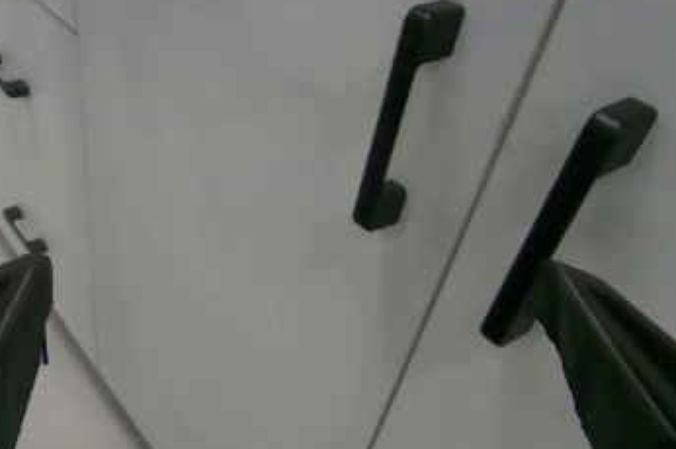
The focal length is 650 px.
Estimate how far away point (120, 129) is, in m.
0.54
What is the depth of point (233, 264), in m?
0.46
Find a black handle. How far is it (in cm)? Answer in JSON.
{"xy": [432, 20], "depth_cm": 24.3}
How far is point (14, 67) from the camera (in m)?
0.71
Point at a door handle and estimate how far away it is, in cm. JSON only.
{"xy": [14, 88], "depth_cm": 69.1}
